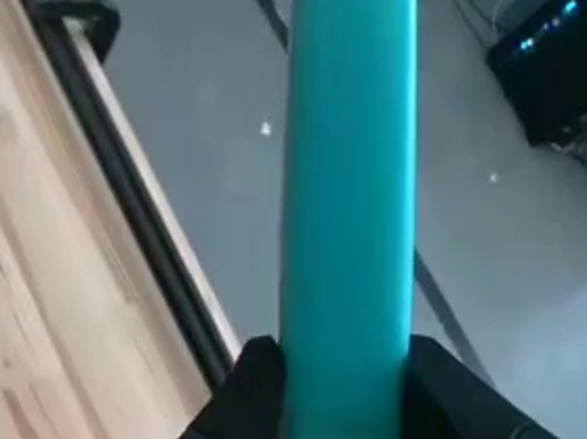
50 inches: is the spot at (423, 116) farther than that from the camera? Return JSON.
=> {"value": true}
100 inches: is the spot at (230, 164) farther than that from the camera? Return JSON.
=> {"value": false}
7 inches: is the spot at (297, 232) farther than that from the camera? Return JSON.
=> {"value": false}
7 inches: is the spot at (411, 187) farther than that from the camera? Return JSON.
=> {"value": false}
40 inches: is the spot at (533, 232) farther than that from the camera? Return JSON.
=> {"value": true}
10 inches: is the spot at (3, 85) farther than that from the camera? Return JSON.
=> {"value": true}
